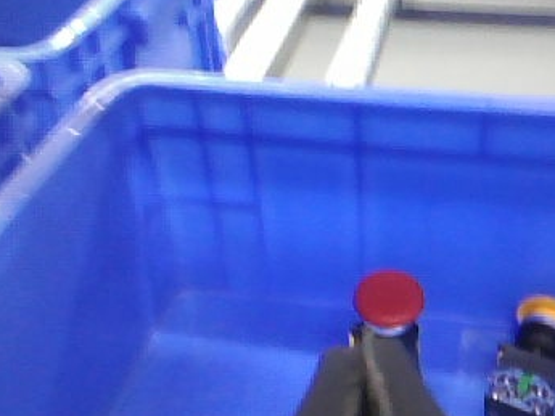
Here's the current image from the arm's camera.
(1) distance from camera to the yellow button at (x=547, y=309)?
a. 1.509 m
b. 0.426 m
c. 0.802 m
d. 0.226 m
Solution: b
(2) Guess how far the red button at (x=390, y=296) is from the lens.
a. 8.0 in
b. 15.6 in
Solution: b
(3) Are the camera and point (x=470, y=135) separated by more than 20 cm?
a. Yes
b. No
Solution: a
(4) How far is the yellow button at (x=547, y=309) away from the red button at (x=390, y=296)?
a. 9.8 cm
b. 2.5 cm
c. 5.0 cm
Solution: a
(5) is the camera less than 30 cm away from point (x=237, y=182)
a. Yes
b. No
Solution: b
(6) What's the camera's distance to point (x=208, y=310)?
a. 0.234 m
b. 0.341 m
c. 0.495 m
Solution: c
